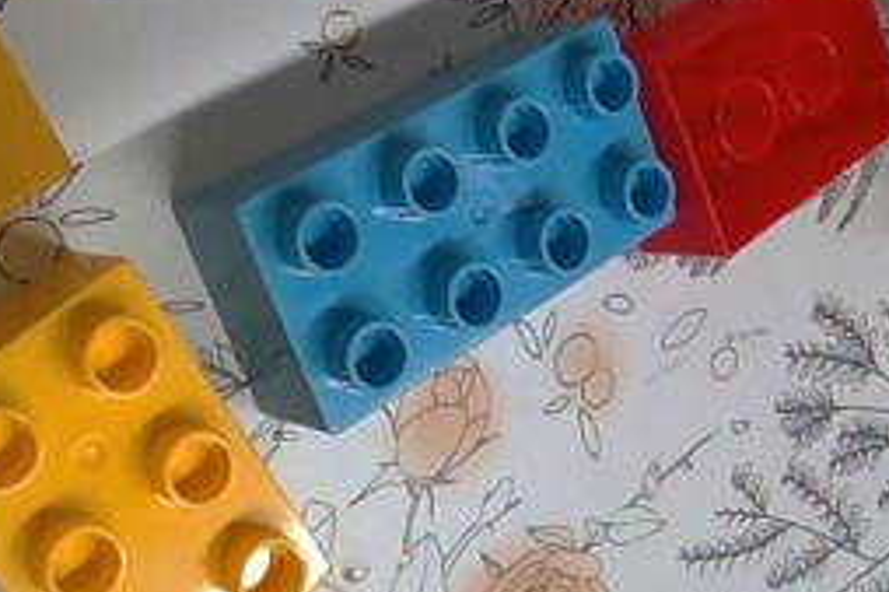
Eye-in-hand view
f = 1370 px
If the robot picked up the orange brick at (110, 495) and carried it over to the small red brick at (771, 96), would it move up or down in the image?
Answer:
Up.
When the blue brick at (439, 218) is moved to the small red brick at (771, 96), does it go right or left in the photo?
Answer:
Right.
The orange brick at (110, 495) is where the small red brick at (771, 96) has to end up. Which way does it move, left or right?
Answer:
Left.
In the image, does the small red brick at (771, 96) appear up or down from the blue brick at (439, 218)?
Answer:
Up.
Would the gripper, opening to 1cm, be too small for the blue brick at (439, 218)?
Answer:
Yep.
